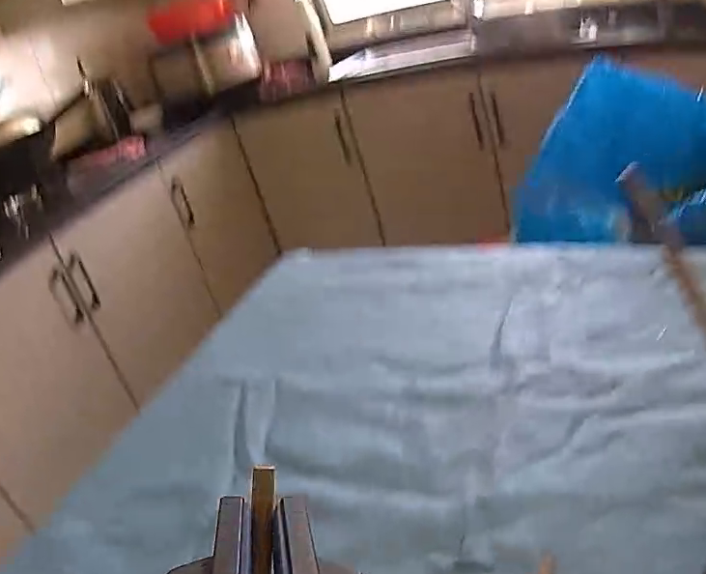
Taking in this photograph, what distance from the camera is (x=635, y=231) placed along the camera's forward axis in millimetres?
748

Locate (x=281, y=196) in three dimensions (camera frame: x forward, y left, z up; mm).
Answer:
(1775, 210, 274)

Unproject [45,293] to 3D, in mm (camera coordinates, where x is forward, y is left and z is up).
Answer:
(1069, 606, -1)

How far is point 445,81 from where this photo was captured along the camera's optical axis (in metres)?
1.428

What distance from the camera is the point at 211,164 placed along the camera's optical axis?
158.9cm

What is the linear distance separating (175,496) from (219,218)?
129.6 cm

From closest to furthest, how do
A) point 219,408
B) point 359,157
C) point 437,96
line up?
point 219,408 → point 437,96 → point 359,157

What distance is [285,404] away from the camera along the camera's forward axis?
1.503ft

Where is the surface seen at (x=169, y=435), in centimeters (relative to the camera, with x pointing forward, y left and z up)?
(45.4, 14.8, -12.0)

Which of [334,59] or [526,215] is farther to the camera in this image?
[334,59]

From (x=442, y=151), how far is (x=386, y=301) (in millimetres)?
1052

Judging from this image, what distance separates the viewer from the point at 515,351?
0.450 m

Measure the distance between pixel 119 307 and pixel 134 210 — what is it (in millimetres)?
236

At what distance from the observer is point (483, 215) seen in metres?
1.579

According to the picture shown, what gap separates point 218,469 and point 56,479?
86.5cm

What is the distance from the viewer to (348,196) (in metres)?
1.699

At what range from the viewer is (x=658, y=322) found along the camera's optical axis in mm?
438

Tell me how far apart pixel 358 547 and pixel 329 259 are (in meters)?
0.401

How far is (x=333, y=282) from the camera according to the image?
624 mm

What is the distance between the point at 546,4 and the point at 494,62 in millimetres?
604

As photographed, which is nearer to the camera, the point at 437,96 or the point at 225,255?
the point at 437,96

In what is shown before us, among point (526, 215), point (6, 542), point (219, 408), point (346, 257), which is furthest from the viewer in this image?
point (6, 542)

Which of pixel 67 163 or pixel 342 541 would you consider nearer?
pixel 342 541
